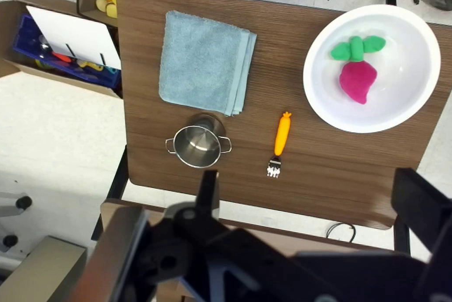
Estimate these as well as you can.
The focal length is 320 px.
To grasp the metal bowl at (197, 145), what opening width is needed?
approx. 10.9cm
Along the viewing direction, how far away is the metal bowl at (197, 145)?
approx. 69.1cm
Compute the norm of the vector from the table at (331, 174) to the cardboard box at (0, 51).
approx. 120.2cm
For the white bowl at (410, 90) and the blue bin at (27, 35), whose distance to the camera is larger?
the blue bin
